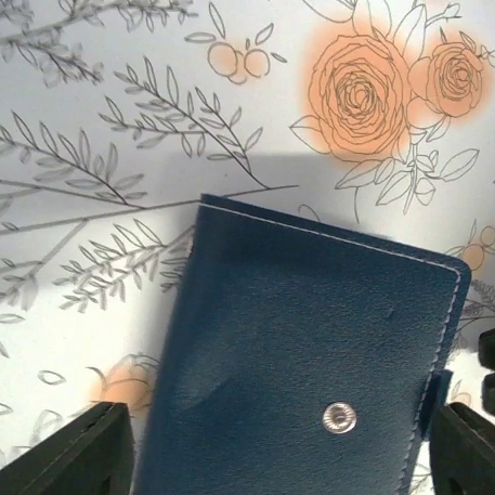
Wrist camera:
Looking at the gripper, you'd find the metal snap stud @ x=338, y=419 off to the right in this shot.
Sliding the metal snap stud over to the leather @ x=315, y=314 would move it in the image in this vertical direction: up.
